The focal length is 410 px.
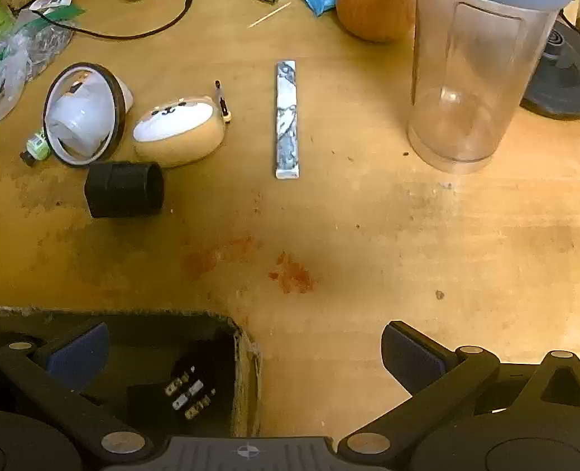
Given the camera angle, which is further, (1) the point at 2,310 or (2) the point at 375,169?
(2) the point at 375,169

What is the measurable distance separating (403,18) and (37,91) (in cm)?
39.2

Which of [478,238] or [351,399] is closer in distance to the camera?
[351,399]

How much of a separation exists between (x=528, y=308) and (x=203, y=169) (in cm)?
25.3

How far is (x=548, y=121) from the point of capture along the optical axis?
0.982 feet

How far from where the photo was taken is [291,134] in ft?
0.998

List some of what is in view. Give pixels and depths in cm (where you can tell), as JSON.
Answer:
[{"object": "wrapped stick", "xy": [286, 118], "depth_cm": 31.1}, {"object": "dog-faced pouch", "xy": [179, 132], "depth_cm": 27.9}, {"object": "clear shaker bottle", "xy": [475, 23]}]

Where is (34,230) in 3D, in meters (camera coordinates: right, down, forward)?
(-0.214, -0.003, 0.305)

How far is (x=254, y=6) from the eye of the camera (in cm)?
40.3

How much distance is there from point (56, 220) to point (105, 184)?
8.2 cm

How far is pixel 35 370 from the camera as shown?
7.2 cm

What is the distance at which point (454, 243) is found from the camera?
0.264m

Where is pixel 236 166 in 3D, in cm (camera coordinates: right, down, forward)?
(-3.9, -5.2, 30.9)

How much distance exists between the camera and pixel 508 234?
26.2cm

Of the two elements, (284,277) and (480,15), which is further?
(284,277)

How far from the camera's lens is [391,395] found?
0.746 feet

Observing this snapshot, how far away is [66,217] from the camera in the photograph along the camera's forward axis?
306 millimetres

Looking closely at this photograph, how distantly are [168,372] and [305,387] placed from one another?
8.3cm
